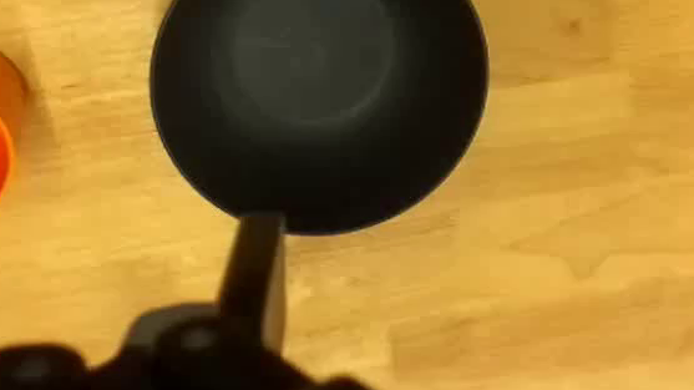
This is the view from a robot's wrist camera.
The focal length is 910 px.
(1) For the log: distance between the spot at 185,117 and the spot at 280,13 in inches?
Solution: 3.1 inches
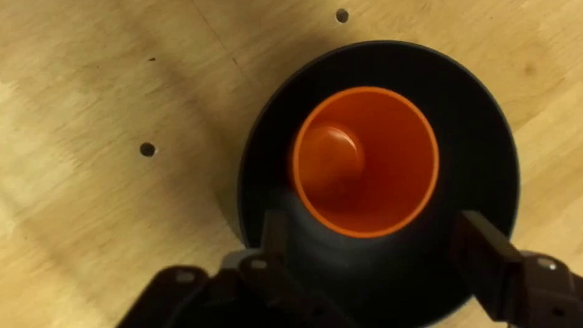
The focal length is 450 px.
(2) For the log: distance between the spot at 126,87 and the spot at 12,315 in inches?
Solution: 6.2 inches
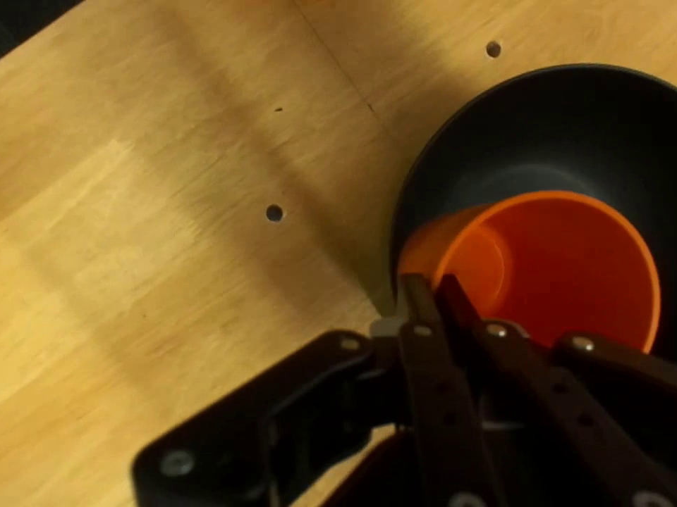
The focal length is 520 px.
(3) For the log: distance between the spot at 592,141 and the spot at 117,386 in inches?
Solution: 11.4 inches
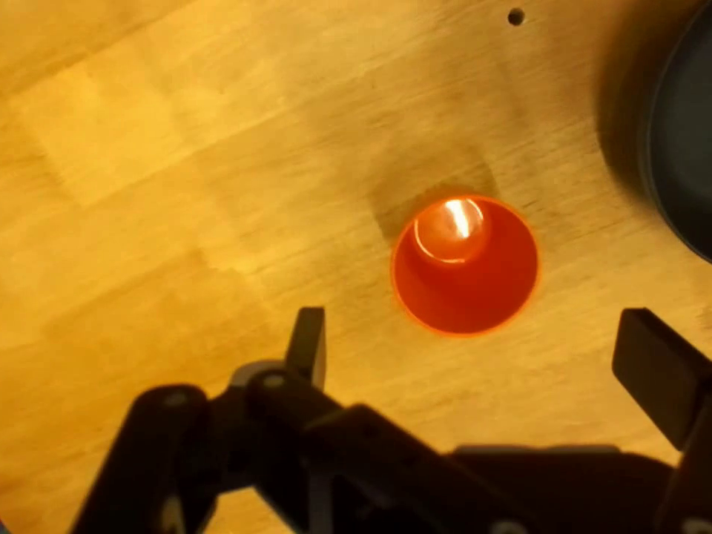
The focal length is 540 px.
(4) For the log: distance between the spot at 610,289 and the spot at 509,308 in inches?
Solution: 4.5 inches
